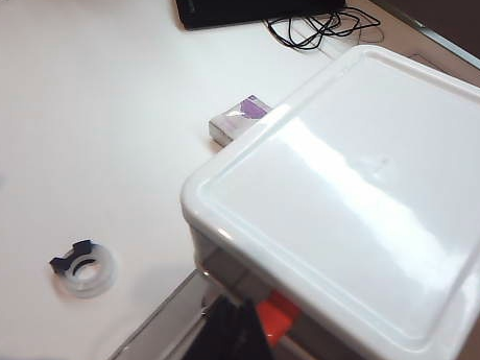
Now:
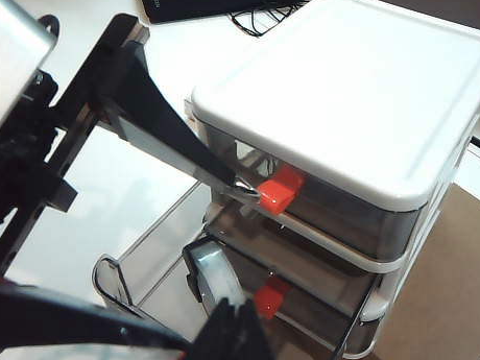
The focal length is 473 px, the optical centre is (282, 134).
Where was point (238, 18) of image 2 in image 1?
[274, 26]
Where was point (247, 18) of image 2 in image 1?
[284, 26]
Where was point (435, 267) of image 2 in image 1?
out of view
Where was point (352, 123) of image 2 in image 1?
[365, 247]
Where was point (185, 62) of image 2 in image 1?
[215, 75]
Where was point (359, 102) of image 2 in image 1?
[377, 215]
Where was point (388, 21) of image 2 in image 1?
[424, 92]
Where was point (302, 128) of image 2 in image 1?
[304, 251]
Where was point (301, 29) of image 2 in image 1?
[319, 101]
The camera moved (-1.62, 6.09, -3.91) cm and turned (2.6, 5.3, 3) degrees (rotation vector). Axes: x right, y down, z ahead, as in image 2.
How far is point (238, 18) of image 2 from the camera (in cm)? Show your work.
Match in image 1: (274, 26)
Lens distortion: small
Corrected for the turn = (274, 26) rotated by (-2.6, -5.3, -3) degrees = (225, 49)
Shift in y = 49 - 18 = 31 px
Pixels from centre = 49 - 134 = -85 px
Depth = (focal length * move down - pixels from centre * move ahead) / shift = (473 * 6.09 - (-85) * (-3.91)) / 31 = (2880.57 - 332.35) / 31 = 2548.22 / 31 = 82.2 cm
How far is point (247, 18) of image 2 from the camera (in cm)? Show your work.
Match in image 1: (284, 26)
Lens distortion: small
Corrected for the turn = (284, 26) rotated by (-2.6, -5.3, -3) degrees = (235, 49)
Shift in y = 49 - 18 = 31 px
Pixels from centre = 49 - 134 = -85 px
Depth = (focal length * move down - pixels from centre * move ahead) / shift = (473 * 6.09 - (-85) * (-3.91)) / 31 = (2880.57 - 332.35) / 31 = 2548.22 / 31 = 82.2 cm
